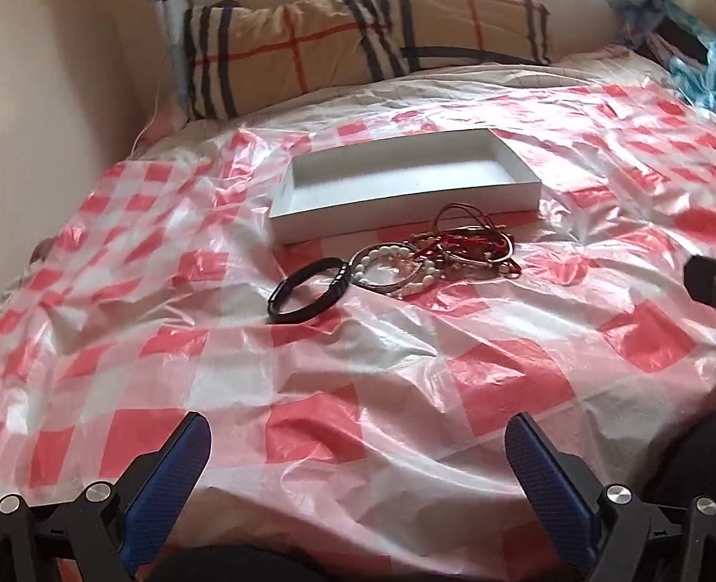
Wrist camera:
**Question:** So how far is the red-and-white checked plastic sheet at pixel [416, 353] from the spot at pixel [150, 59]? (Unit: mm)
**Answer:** Approximately 1369 millimetres.

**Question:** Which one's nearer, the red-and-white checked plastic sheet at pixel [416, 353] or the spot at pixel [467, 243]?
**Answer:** The red-and-white checked plastic sheet at pixel [416, 353] is closest.

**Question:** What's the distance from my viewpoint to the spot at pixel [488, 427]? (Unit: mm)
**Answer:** 164 millimetres from the camera.

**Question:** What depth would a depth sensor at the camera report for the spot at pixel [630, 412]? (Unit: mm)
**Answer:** The camera is 144 millimetres from the spot at pixel [630, 412].

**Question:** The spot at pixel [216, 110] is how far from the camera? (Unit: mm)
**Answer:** It's 932 millimetres away.

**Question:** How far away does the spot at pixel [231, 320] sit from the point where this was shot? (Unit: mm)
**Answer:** It's about 312 millimetres away.

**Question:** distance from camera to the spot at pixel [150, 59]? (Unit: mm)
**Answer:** Maybe 950 millimetres.

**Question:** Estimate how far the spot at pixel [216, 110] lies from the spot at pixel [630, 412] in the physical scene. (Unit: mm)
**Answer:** Straight line: 1134 millimetres.

